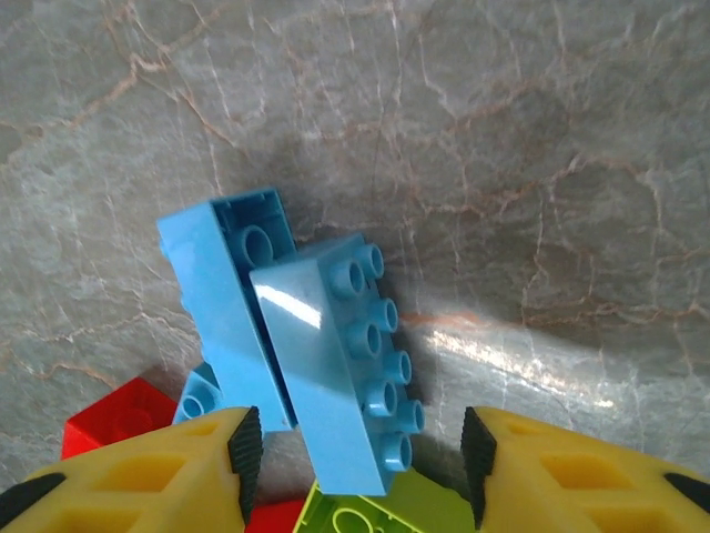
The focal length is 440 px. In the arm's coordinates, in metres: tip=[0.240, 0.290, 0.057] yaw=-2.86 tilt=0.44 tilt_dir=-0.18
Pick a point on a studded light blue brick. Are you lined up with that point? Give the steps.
Studded light blue brick: at (334, 355)
Where the gripper would land: (389, 384)
Gap right in the picture ≈ -0.011 m
Gap up in the picture ≈ 0.009 m
Picture right, in the arm's axes = (cos(yaw), sin(yaw)) = (cos(-2.86), sin(-2.86)) = (-0.961, -0.278)
Picture up, in the arm's axes = (-sin(yaw), cos(yaw)) = (0.278, -0.961)
Move = gap right · picture right + gap up · picture up = -0.011 · (-0.961, -0.278) + 0.009 · (0.278, -0.961) = (0.013, -0.006) m
Goal = tip + move = (0.240, 0.290) + (0.013, -0.006) = (0.253, 0.284) m
Length of the move = √(0.013² + (-0.006)²) = 0.014 m
Lined up (within 0.02 m)? 0.014 < 0.02, so yes
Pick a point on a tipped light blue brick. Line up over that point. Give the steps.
Tipped light blue brick: at (223, 293)
Where the gripper would land: (389, 384)
Gap right in the picture ≈ -0.042 m
Gap up in the picture ≈ 0.021 m
Picture right, in the arm's axes = (cos(yaw), sin(yaw)) = (cos(-2.86), sin(-2.86)) = (-0.961, -0.278)
Picture up, in the arm's axes = (-sin(yaw), cos(yaw)) = (0.278, -0.961)
Move = gap right · picture right + gap up · picture up = -0.042 · (-0.961, -0.278) + 0.021 · (0.278, -0.961) = (0.046, -0.009) m
Goal = tip + move = (0.240, 0.290) + (0.046, -0.009) = (0.286, 0.281) m
Length of the move = √(0.046² + (-0.009)²) = 0.047 m
Already lined up (within 0.02 m)? 0.047 ≥ 0.02, so no
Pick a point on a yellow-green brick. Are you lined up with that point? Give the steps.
Yellow-green brick: at (366, 518)
Where the gripper would land: (389, 384)
Gap right in the picture ≈ -0.007 m
Gap up in the picture ≈ -0.047 m
Picture right, in the arm's axes = (cos(yaw), sin(yaw)) = (cos(-2.86), sin(-2.86)) = (-0.961, -0.278)
Picture up, in the arm's axes = (-sin(yaw), cos(yaw)) = (0.278, -0.961)
Move = gap right · picture right + gap up · picture up = -0.007 · (-0.961, -0.278) + (-0.047) · (0.278, -0.961) = (-0.006, 0.047) m
Goal = tip + move = (0.240, 0.290) + (-0.006, 0.047) = (0.234, 0.337) m
Length of the move = √((-0.006)² + 0.047²) = 0.047 m
Lined up (within 0.02 m)? 0.047 ≥ 0.02, so no
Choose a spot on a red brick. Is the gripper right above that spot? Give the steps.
Red brick: at (112, 420)
Where the gripper would land: (389, 384)
Gap right in the picture ≈ -0.106 m
Gap up in the picture ≈ -0.039 m
Picture right, in the arm's axes = (cos(yaw), sin(yaw)) = (cos(-2.86), sin(-2.86)) = (-0.961, -0.278)
Picture up, in the arm's axes = (-sin(yaw), cos(yaw)) = (0.278, -0.961)
Move = gap right · picture right + gap up · picture up = -0.106 · (-0.961, -0.278) + (-0.039) · (0.278, -0.961) = (0.091, 0.067) m
Goal = tip + move = (0.240, 0.290) + (0.091, 0.067) = (0.331, 0.357) m
Length of the move = √(0.091² + 0.067²) = 0.113 m
Lined up (within 0.02 m)? 0.113 ≥ 0.02, so no
